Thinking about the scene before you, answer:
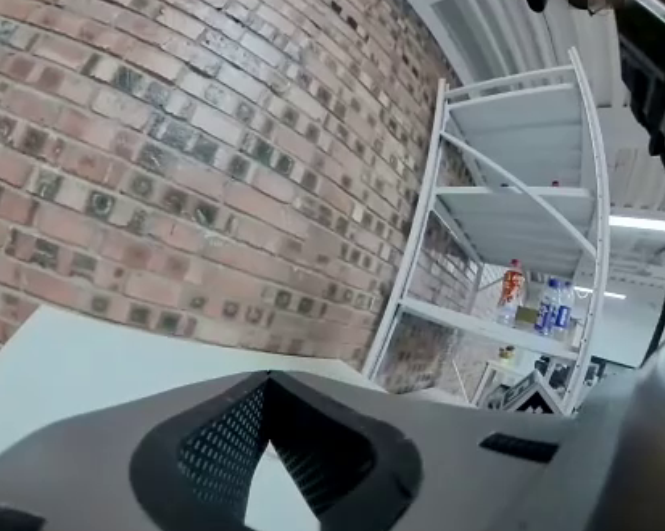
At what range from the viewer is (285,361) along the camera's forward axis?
60.0cm

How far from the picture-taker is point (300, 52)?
20.08 inches

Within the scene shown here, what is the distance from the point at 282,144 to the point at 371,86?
1.439 feet

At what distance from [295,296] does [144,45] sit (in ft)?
2.244

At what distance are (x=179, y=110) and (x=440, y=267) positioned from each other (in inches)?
49.17

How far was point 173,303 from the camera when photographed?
1.387 ft

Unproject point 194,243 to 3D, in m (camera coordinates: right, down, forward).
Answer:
(-0.275, -0.041, 0.431)

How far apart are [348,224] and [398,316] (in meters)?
0.388

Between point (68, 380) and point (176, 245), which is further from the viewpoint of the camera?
point (176, 245)

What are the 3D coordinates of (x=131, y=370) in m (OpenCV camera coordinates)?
(-0.285, 0.167, 0.267)

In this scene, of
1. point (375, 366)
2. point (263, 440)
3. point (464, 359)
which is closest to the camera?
point (263, 440)

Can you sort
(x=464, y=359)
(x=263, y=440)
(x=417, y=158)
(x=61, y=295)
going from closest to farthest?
(x=263, y=440) < (x=61, y=295) < (x=417, y=158) < (x=464, y=359)

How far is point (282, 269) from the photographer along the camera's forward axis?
59.1cm

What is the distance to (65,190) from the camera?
245 millimetres

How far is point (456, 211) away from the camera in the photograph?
100.9cm

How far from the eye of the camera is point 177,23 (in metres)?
0.297

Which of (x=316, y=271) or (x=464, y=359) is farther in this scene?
(x=464, y=359)

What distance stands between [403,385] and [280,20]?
5.163 feet

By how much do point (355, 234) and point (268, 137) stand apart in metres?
0.381

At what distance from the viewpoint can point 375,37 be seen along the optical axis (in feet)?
2.287

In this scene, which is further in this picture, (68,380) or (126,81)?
(126,81)

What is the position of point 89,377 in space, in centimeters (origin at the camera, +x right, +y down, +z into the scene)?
(-29.8, 15.7, 20.1)

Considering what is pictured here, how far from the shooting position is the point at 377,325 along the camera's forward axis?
0.922 metres
